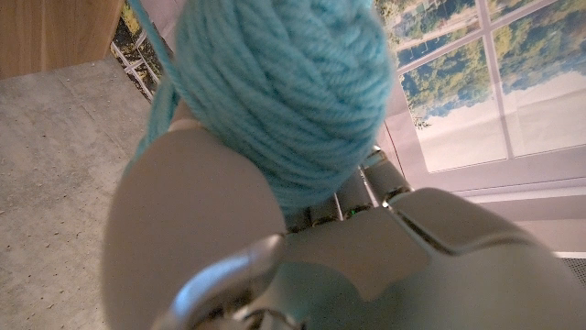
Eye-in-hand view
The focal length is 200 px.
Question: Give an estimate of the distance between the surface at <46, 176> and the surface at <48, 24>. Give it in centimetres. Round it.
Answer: Roughly 36 centimeters

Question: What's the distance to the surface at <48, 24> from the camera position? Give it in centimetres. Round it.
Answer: Roughly 48 centimeters

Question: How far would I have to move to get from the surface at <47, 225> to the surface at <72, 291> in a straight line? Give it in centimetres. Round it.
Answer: Roughly 18 centimeters

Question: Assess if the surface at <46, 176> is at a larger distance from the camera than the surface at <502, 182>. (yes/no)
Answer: Yes

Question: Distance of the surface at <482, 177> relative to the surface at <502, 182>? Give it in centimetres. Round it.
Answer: Roughly 3 centimeters

